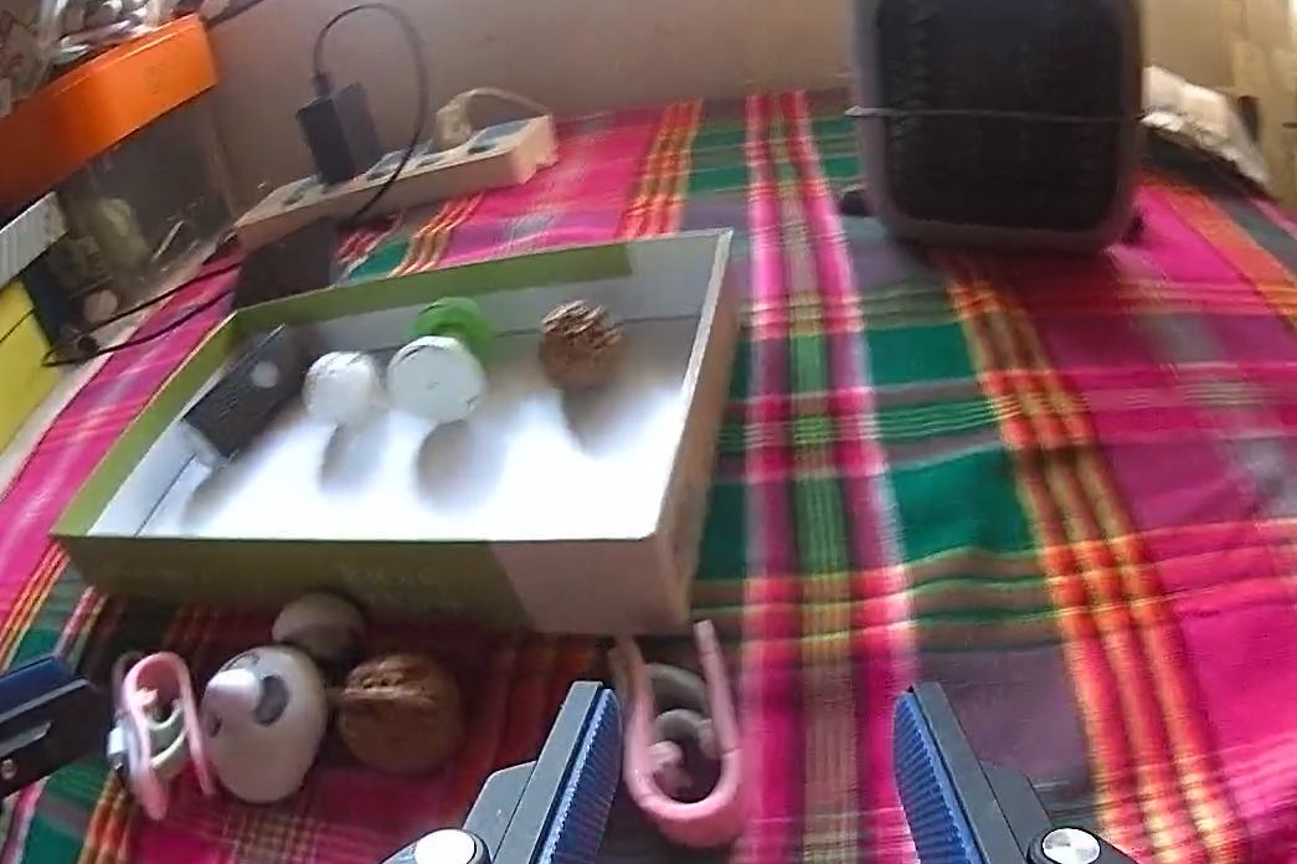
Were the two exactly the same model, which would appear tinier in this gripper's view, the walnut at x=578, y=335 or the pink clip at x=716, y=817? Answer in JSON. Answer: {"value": "the walnut"}
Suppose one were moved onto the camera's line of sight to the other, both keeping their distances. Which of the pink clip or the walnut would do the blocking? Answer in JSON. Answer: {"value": "the pink clip"}
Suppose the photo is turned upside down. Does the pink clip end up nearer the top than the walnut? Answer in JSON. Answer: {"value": "yes"}
